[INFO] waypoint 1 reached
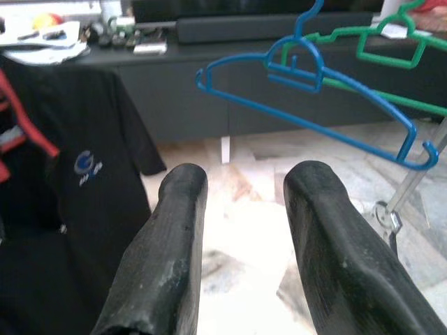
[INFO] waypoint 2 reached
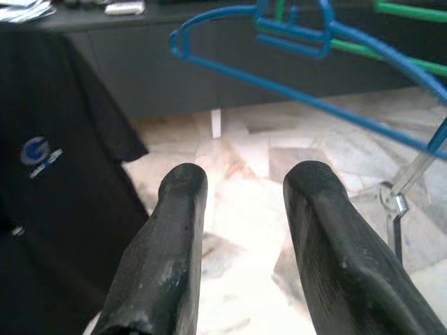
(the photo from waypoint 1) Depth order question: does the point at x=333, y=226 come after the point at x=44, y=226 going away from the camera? No.
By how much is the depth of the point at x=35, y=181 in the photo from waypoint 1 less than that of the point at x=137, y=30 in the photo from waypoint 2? 43.1 cm.
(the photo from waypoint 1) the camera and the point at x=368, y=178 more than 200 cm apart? No.
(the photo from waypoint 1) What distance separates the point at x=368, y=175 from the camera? 129.5 cm.
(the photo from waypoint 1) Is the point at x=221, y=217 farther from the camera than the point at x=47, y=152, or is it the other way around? The point at x=221, y=217.
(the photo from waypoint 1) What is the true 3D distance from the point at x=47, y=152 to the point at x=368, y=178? 127.2 cm.
